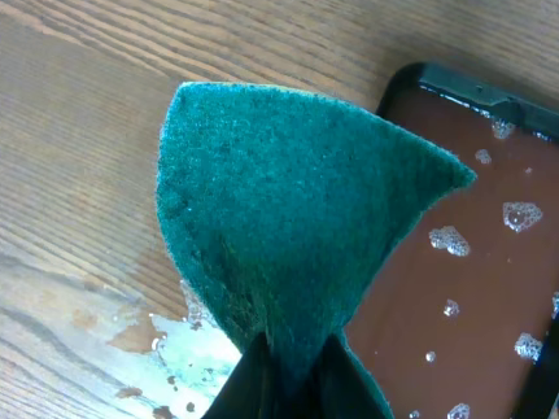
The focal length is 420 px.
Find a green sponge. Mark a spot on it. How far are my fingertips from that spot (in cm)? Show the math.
Where the fingertips would meet: pixel (291, 355), depth ≈ 9.5 cm
Green sponge: pixel (298, 184), depth ≈ 8.9 cm
Ahead = object depth - fingertip depth = 8.9 - 9.5 = -0.6 cm
Right of the fingertips ≈ 0.2 cm
Down from the fingertips ≈ -3.8 cm
Distance = sqrt(ahead^2 + right^2 + down^2) = sqrt((-0.6)^2 + 0.2^2 + (-3.8)^2) = 3.9 cm
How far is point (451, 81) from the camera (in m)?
0.297
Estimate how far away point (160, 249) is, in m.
0.341
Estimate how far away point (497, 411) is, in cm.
30.7
